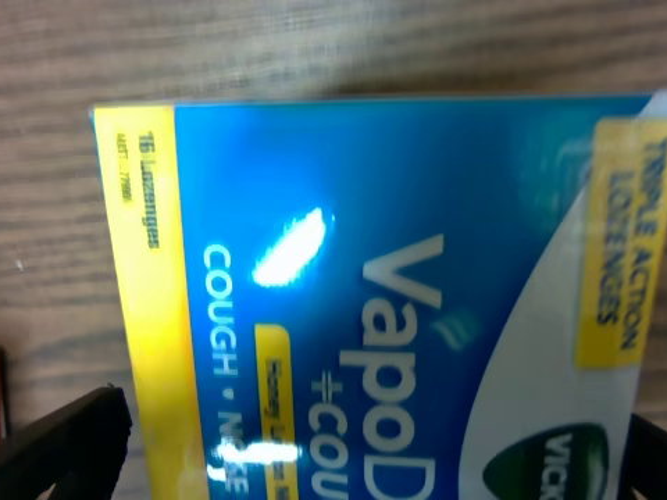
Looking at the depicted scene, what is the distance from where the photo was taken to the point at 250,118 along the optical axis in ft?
0.18

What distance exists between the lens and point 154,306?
6.5 cm

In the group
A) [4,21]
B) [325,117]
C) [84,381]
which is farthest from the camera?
[84,381]

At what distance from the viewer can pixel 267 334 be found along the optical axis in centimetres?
6.3

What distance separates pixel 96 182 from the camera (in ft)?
0.31

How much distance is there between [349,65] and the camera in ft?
0.28

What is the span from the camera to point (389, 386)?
0.06m

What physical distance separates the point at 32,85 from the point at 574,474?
11.9 cm

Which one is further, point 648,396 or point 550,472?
point 648,396

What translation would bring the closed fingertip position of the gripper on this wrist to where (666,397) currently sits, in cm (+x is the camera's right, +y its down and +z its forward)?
(7.1, -0.3, 0.1)

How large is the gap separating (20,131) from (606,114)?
10.7cm

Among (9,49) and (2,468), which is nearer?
(2,468)

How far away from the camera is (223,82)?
0.287ft

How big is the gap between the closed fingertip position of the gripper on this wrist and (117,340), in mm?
54

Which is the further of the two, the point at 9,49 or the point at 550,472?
the point at 9,49

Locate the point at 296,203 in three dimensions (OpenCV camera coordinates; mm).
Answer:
(-5, -6, 58)

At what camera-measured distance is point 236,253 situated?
0.199 feet

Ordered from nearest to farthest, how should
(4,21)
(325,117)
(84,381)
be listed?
1. (325,117)
2. (4,21)
3. (84,381)

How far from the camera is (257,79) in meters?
0.09

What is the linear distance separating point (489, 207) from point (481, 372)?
23 millimetres

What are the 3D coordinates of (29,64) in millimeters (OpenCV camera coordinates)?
(-61, -37, 90)

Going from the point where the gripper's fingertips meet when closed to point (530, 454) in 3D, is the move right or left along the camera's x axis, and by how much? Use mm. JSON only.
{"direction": "right", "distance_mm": 27}

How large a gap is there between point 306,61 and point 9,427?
117mm

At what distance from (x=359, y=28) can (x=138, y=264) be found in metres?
0.06

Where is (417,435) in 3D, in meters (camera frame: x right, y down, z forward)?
(0.012, 0.027, 0.064)

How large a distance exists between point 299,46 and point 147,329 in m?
0.06
